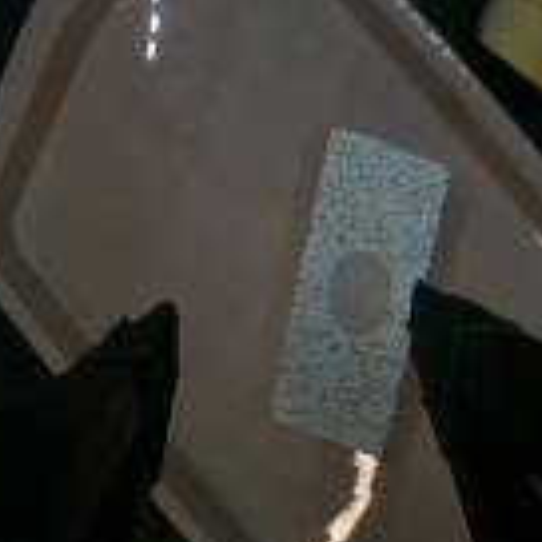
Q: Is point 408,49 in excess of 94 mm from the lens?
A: yes
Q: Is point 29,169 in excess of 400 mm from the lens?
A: no
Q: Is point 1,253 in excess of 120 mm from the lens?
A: yes
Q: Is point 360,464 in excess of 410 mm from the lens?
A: no
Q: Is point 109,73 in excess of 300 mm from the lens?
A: no
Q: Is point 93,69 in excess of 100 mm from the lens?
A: yes
